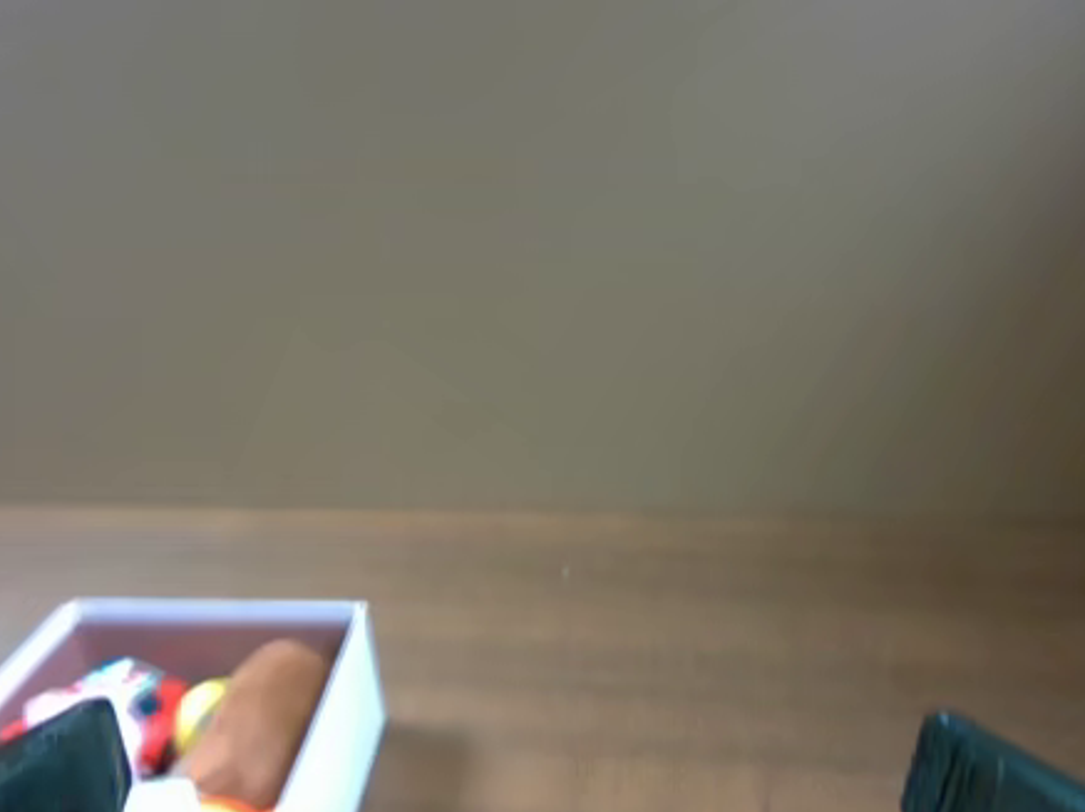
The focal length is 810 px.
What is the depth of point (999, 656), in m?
0.538
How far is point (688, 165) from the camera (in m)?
0.594
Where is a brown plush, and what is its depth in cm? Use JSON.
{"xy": [237, 761], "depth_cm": 39.3}
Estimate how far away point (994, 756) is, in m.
0.079
